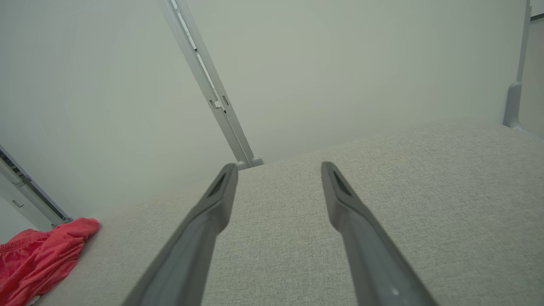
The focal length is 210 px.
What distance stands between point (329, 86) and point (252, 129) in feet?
1.029

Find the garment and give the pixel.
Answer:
(38, 259)

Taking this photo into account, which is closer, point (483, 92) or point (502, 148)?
point (502, 148)

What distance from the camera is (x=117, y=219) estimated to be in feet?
1.642

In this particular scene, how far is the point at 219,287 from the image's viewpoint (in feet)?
0.805

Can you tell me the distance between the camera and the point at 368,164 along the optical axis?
352 millimetres

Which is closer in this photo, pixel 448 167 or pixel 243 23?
pixel 448 167

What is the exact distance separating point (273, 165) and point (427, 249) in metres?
0.316

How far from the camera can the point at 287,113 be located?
0.752 m

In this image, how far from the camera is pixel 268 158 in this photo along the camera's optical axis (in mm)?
843

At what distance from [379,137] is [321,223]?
248 millimetres

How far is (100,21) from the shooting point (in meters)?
0.645

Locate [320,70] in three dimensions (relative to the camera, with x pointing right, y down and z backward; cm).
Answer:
(15.6, -26.6, -67.9)

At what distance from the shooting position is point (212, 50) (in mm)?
674

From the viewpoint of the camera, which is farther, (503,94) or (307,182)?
(503,94)

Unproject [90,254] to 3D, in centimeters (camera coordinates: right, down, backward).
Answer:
(-36.1, 20.3, -40.0)

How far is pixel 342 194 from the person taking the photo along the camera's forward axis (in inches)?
3.40

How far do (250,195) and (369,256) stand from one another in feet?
1.093
